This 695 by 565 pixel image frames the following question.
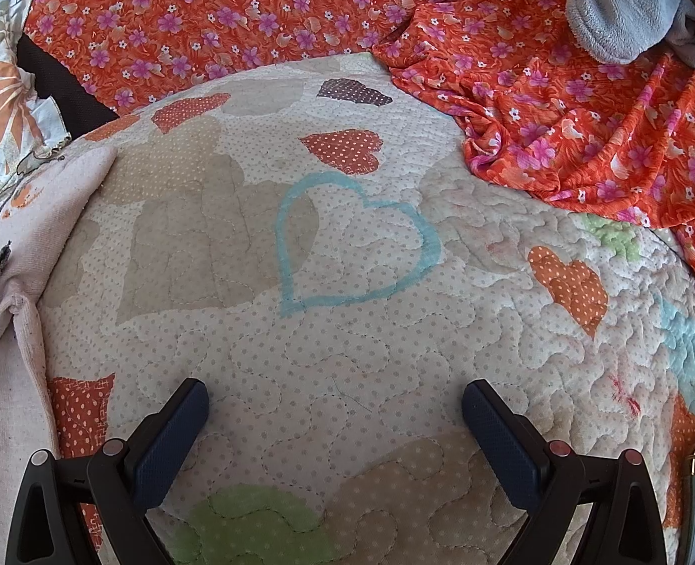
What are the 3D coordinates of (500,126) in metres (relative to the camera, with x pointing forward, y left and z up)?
(0.200, -0.123, 0.125)

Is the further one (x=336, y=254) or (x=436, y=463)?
(x=336, y=254)

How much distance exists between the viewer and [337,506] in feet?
0.261

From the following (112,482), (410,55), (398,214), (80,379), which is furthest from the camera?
(410,55)

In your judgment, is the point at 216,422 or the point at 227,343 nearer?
the point at 216,422

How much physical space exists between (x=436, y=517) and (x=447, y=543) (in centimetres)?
1.1

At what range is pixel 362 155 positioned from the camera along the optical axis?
0.642ft

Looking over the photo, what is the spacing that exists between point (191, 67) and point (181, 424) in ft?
1.458

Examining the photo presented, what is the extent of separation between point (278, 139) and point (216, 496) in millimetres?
217

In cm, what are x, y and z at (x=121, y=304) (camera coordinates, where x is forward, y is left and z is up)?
(12.1, 11.1, -1.0)

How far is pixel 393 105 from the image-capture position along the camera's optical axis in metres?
0.252

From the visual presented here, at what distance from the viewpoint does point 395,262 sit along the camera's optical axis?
0.143 m

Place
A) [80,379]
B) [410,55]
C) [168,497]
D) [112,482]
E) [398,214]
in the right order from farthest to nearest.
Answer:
1. [410,55]
2. [398,214]
3. [80,379]
4. [168,497]
5. [112,482]

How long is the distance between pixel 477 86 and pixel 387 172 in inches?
6.31

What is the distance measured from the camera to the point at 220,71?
331 millimetres

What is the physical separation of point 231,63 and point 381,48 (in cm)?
21.2

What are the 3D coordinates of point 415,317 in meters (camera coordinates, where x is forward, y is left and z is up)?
(0.126, -0.029, -0.014)

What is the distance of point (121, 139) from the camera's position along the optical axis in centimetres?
21.5

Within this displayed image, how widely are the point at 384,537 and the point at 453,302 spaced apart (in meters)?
0.099

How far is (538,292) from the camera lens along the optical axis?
13.4 centimetres

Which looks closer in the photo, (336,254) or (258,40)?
(336,254)

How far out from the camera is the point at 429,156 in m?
0.201

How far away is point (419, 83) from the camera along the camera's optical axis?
273 mm
